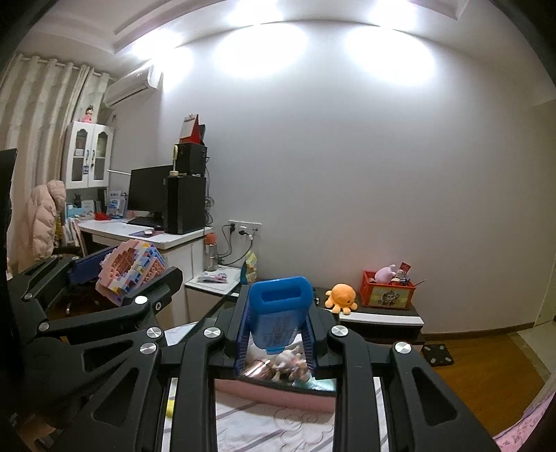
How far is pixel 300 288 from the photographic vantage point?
0.09 m

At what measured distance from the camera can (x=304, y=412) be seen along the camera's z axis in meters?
0.25

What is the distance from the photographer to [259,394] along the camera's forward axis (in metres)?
0.26

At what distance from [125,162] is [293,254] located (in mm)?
1896

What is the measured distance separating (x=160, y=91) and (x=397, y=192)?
7.293 feet

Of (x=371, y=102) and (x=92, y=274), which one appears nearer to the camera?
(x=92, y=274)

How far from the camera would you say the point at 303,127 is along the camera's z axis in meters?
1.28

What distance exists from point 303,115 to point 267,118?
25.5 centimetres

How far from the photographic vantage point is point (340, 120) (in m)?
1.21

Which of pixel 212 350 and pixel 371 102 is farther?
pixel 371 102

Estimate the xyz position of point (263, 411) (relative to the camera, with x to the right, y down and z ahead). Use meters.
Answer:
(-0.015, 0.263, 0.247)

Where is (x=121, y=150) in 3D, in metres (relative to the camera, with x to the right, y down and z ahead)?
(-1.621, -0.943, 1.717)

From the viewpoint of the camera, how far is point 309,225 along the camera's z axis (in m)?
1.39

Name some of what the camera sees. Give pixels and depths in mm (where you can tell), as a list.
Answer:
- brick model (130,275)
- blue plastic case (280,309): 84 mm

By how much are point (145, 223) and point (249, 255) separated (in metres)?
0.86

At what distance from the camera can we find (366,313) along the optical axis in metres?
1.10

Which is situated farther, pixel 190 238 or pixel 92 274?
pixel 190 238

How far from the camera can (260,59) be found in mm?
1229
